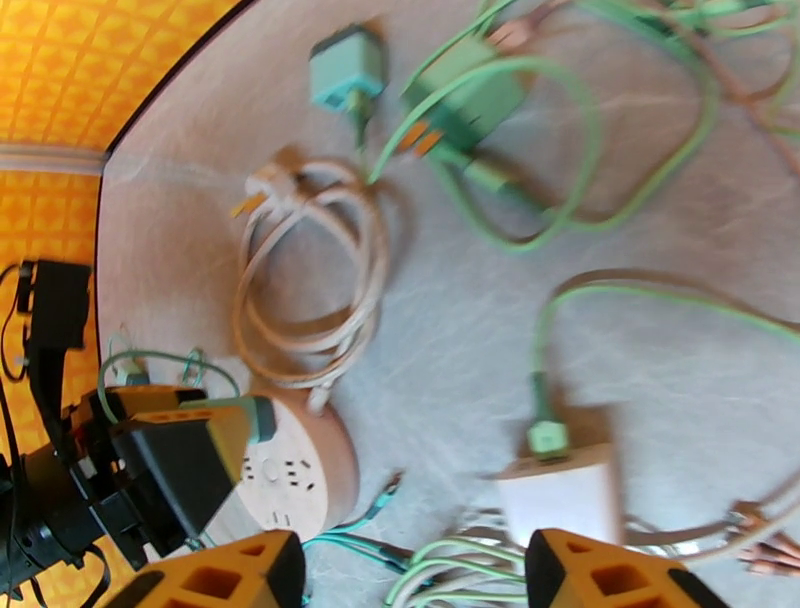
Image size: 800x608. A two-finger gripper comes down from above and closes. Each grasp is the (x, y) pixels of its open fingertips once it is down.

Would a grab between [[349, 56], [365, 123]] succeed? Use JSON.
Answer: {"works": false, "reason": "too_narrow"}

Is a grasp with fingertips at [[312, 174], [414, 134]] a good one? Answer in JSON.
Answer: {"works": false, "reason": "slips"}

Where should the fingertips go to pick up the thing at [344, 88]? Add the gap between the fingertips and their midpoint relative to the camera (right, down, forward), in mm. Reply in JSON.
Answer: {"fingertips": [[324, 116], [392, 31]], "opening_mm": 69, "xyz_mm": [-35, -152, 217]}

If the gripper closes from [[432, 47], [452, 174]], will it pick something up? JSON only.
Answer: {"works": true}

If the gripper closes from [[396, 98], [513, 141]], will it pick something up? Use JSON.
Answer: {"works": true}

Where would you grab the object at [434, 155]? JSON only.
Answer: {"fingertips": [[402, 107], [510, 125]]}

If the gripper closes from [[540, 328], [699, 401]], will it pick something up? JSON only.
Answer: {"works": false, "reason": "misses"}

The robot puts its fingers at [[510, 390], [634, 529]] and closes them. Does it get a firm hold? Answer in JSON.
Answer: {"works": true}

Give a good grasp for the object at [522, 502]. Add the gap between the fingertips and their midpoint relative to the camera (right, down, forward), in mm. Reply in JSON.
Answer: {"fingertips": [[487, 466], [637, 439]], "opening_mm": 71, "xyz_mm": [64, 56, 172]}

